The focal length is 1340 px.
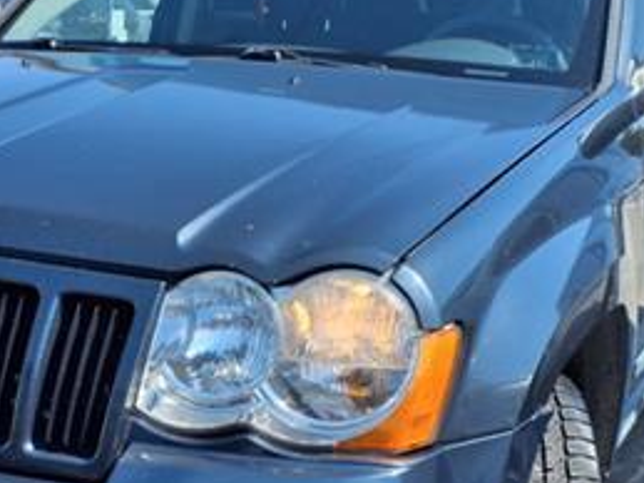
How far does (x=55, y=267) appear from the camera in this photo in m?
2.03

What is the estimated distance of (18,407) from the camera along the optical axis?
1986 mm

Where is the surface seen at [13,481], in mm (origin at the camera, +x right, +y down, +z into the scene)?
(-463, 361, 1962)

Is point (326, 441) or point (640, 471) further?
point (640, 471)

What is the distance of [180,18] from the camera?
141 inches

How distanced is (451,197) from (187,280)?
460 millimetres

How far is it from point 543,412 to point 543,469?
0.47 feet

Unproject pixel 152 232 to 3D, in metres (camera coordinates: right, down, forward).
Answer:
(-0.26, -0.01, 2.03)

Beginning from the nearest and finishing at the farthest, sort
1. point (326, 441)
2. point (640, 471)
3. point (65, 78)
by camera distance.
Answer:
point (326, 441) < point (65, 78) < point (640, 471)

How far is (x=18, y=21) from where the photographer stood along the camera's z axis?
148 inches

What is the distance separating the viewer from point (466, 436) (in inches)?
80.0

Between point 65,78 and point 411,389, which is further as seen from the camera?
point 65,78

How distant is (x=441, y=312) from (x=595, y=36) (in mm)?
1319

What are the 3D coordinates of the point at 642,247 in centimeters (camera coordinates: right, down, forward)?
(67, 2, 298)

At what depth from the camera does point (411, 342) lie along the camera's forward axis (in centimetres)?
199

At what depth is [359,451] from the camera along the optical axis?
1.95 meters

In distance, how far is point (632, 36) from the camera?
125 inches

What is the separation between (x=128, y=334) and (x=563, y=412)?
867mm

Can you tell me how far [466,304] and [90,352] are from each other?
569 mm

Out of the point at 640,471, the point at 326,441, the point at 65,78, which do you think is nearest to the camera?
the point at 326,441

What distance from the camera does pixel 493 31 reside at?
127 inches

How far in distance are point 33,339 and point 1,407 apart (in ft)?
0.41
